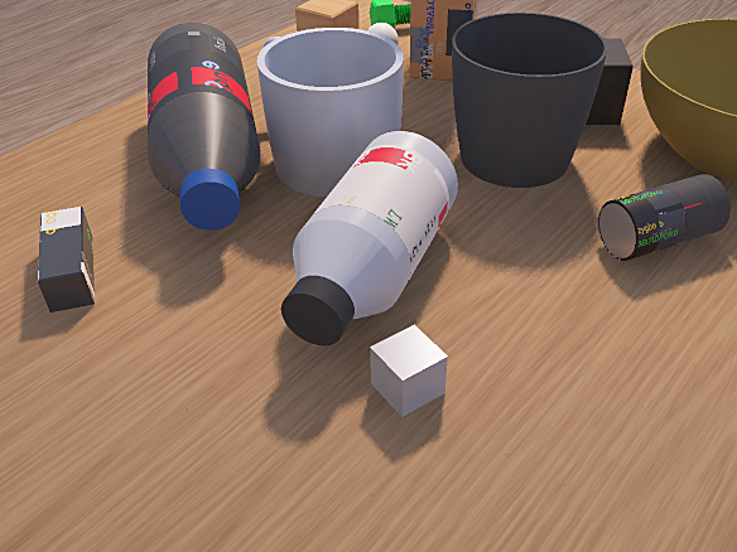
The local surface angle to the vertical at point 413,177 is 59°.
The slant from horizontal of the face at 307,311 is 90°.
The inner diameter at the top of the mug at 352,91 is 75 mm.
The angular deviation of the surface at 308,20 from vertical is 0°.
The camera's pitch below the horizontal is 40°.
